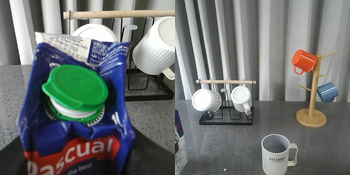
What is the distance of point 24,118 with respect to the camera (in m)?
0.069

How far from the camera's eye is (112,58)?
9.2 centimetres

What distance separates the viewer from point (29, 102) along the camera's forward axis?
7.3 centimetres

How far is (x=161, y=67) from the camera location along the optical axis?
0.358 metres

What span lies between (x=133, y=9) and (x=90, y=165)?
18.90 inches

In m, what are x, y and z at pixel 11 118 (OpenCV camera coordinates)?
(-0.146, 0.061, 0.345)

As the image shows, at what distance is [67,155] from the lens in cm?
8.0

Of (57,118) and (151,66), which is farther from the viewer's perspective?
(151,66)

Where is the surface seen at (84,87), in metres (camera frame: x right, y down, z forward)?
(-0.002, 0.000, 0.082)

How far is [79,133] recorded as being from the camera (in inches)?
3.06

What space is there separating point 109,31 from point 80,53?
212mm

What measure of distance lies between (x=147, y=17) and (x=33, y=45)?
321 millimetres

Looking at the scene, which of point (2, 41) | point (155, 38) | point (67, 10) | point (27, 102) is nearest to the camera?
point (27, 102)

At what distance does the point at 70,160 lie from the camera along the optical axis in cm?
8.2

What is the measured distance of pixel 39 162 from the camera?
0.075 metres

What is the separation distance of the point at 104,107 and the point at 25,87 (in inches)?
15.32

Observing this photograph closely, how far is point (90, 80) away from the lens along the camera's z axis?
0.284ft

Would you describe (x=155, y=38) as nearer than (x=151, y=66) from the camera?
Yes

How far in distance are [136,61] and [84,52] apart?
30.7 centimetres

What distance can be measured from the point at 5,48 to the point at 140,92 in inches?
16.05

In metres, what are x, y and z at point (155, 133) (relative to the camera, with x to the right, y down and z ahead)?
(0.116, 0.079, 0.318)

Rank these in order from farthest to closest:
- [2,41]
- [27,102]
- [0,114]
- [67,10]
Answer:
1. [2,41]
2. [67,10]
3. [0,114]
4. [27,102]

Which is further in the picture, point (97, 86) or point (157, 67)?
point (157, 67)
